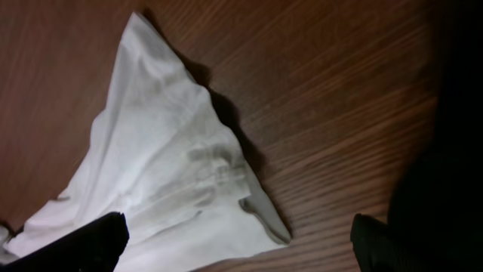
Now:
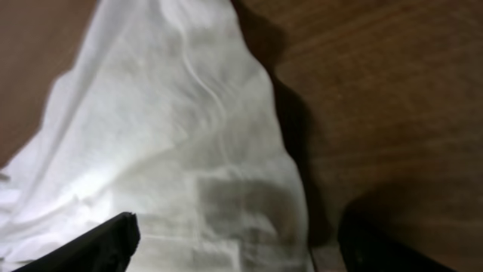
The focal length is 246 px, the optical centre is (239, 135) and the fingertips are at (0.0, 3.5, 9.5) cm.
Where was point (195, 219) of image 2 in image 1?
[191, 173]
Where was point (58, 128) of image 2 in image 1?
[102, 148]
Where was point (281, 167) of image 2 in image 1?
[224, 133]
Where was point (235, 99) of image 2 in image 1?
[194, 105]
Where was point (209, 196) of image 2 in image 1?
[195, 158]
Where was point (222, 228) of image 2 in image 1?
[205, 174]
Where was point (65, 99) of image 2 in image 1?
[104, 129]
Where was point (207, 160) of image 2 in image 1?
[190, 140]
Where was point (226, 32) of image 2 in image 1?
[180, 75]
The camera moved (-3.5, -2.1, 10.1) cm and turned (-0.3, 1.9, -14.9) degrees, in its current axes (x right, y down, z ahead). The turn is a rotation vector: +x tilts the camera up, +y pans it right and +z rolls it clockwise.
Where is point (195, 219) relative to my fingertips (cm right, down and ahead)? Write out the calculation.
Same point in image 1: (191, 173)
Lens distortion: small
Corrected for the turn = (191, 173) rotated by (0.3, -1.9, 14.9) degrees = (175, 157)
Parallax in y = 157 - 219 = -62 px
Pixels from centre = 157 - 135 = 22 px
Depth = (focal length * move down - pixels from centre * move ahead) / parallax = (246 * (-2.1) - 22 * 10.1) / (-62) = (-516.6 - 222.2) / (-62) = -738.8 / (-62) = 11.9 cm
Right of the camera = (x - centre x) * depth / focal length = (195 - 239) * 11.9 / 246 = -2.1 cm
Down from the camera = (y - centre y) * depth / focal length = (219 - 135) * 11.9 / 246 = 4.1 cm
From the fingertips = (right, down, depth) - fingertips = (-2.1, 4.1, 11.9) - (0.0, 3.5, 9.5) = (-2.1, 0.6, 2.4) cm
Would closing now pinch that exact spot? no
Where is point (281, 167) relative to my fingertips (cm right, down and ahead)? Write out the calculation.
Same point in image 1: (224, 133)
Lens distortion: small
Corrected for the turn = (224, 133) rotated by (0.3, -1.9, 14.9) degrees = (217, 127)
Parallax in x = 217 - 281 = -64 px
Pixels from centre = 217 - 239 = -22 px
Depth = (focal length * move right - pixels from centre * move ahead) / parallax = (246 * (-3.5) - (-22) * 10.1) / (-64) = (-861 - (-222.2)) / (-64) = -638.8 / (-64) = 10.0 cm
Right of the camera = (x - centre x) * depth / focal length = (281 - 239) * 10.0 / 246 = 1.7 cm
Down from the camera = (y - centre y) * depth / focal length = (167 - 135) * 10.0 / 246 = 1.3 cm
From the fingertips = (right, down, depth) - fingertips = (1.7, 1.3, 10.0) - (0.0, 3.5, 9.5) = (1.7, -2.2, 0.5) cm
Would closing now pinch that exact spot? maybe
